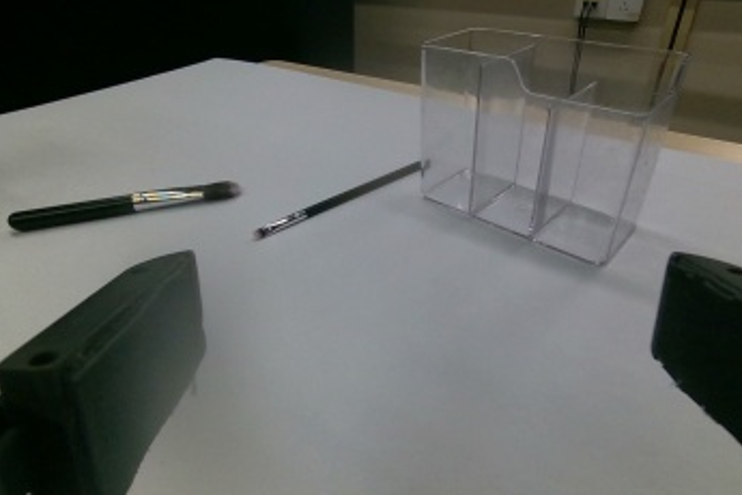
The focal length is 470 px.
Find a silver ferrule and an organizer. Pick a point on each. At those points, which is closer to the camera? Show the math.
Silver ferrule: at (162, 199), depth ≈ 32.1 cm
Organizer: at (547, 108), depth ≈ 22.9 cm
Depths: 22.9 < 32.1
Answer: organizer
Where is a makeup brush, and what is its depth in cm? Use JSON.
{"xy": [123, 205], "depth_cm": 31.1}
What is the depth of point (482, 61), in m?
0.242
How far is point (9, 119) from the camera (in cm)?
49.4
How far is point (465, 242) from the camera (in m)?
0.275
